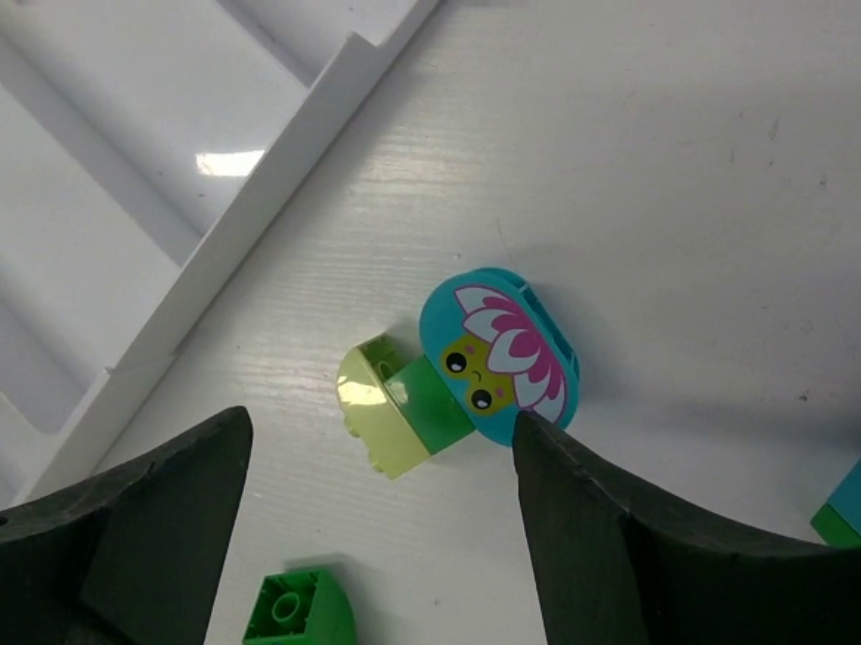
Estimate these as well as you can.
- Do we move right or left to line up with the green double brick at pixel (302, 628)?
- left
- depth from camera for the green double brick at pixel (302, 628)
- 24.2 cm
